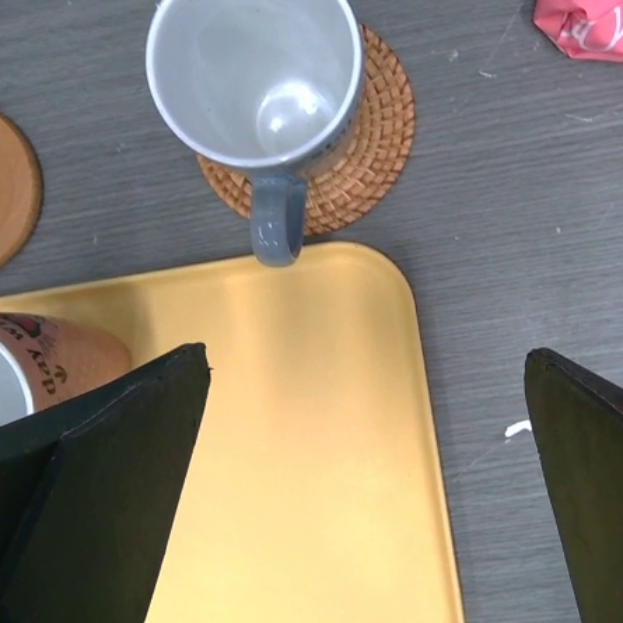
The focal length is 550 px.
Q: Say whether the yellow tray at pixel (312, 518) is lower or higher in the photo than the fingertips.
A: The yellow tray at pixel (312, 518) is lower in the photo.
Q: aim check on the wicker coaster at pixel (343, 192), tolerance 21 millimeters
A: no
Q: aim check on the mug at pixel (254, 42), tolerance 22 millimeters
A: no
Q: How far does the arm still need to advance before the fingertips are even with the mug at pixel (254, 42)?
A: 133 millimeters in the pointing direction.
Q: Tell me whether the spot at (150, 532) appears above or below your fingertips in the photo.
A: In the photo, the spot at (150, 532) is below the fingertips.
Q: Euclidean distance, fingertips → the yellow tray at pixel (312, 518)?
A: About 154 millimeters from the yellow tray at pixel (312, 518).
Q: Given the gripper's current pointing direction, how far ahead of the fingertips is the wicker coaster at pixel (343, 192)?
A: 121 millimeters in the pointing direction.
